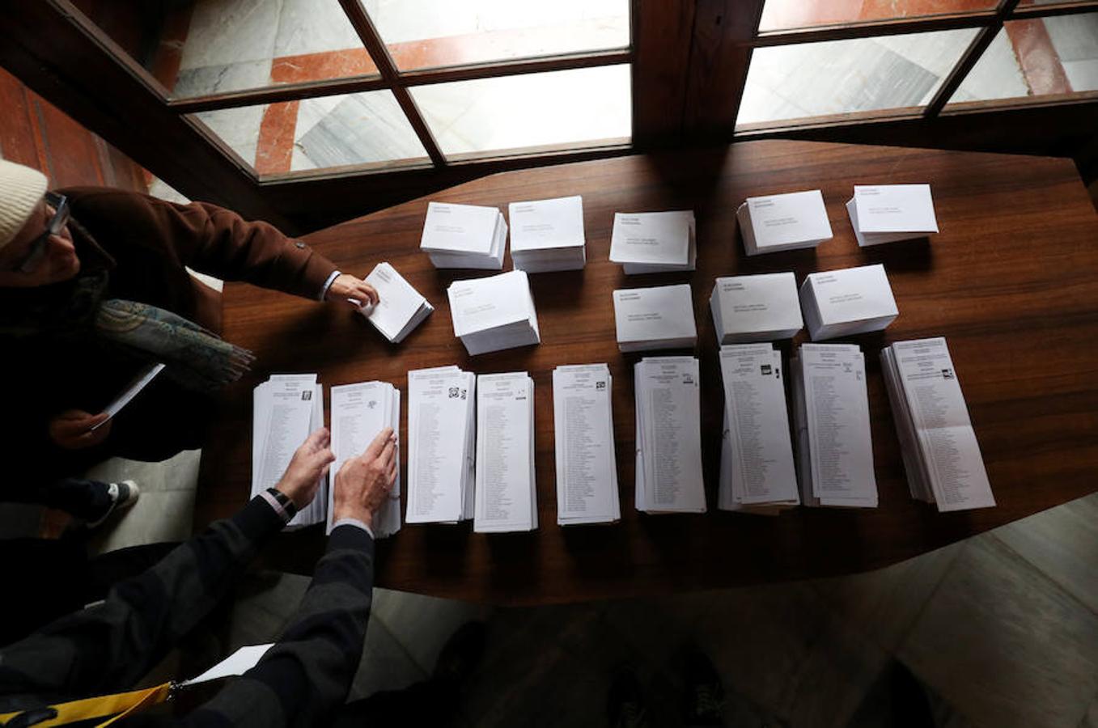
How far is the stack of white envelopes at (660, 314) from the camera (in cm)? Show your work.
Edge pixels: (615, 322), (694, 315)
True size ≈ 18.9 cm
Apparent size = √((694 − 615)² + (322 − 315)²) = 79 px
Focal length ≈ 540 px
Depth = focal length × true size ÷ apparent size = 540 × 18.9 ÷ 79 = 129.2 cm
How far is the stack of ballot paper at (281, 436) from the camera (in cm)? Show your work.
Edge pixels: (292, 374), (292, 530)
True size ≈ 38.4 cm
Apparent size = 530 − 374 = 156 px
Depth = focal length × true size ÷ apparent size = 540 × 38.4 ÷ 156 = 132.9 cm
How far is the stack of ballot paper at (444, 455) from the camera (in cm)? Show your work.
Edge pixels: (442, 367), (439, 523)
True size ≈ 36.3 cm
Apparent size = √((442 − 439)² + (523 − 367)²) = 156 px
Depth = focal length × true size ÷ apparent size = 540 × 36.3 ÷ 156 = 125.7 cm
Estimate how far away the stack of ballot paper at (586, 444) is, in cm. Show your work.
Edge pixels: (581, 364), (590, 524)
True size ≈ 36.3 cm
Apparent size = √((590 − 581)² + (524 − 364)²) = 160 px
Depth = focal length × true size ÷ apparent size = 540 × 36.3 ÷ 160 = 122.5 cm
